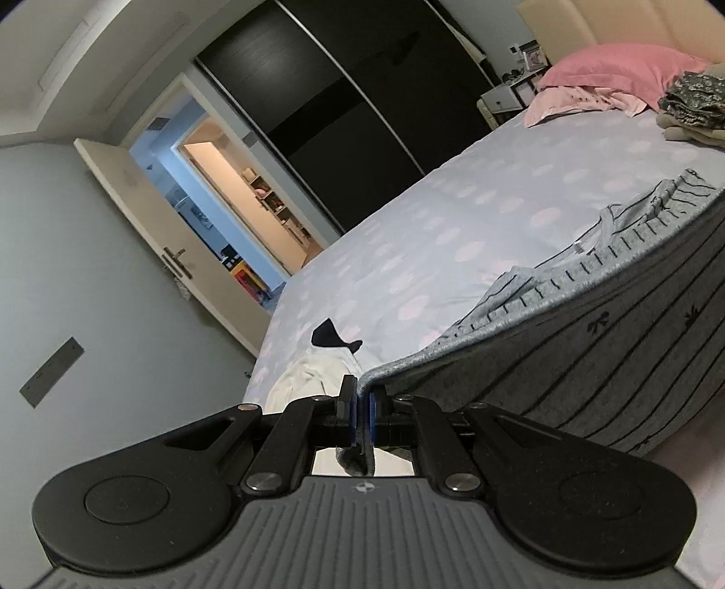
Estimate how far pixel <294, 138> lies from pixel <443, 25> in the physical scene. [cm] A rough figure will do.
approximately 144 centimetres
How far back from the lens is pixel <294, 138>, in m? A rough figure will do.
approximately 2.19 metres
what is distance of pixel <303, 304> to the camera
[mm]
approximately 1116 millimetres
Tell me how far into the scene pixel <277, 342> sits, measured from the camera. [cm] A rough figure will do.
approximately 102 centimetres
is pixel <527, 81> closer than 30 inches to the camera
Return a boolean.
false
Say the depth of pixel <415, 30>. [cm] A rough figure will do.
approximately 184 centimetres
